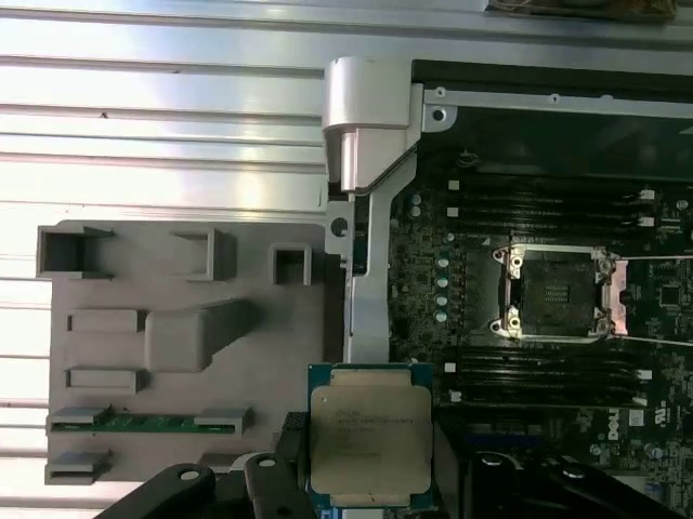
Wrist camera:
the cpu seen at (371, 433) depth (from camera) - 5.9 inches
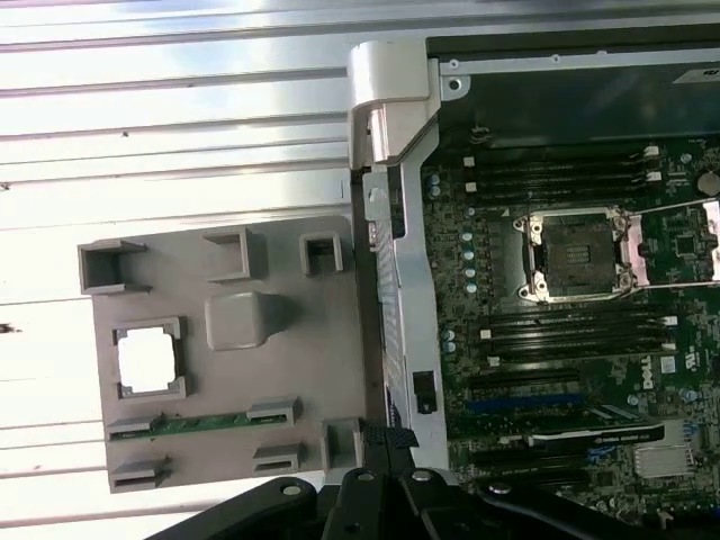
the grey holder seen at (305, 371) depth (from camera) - 14.4 inches
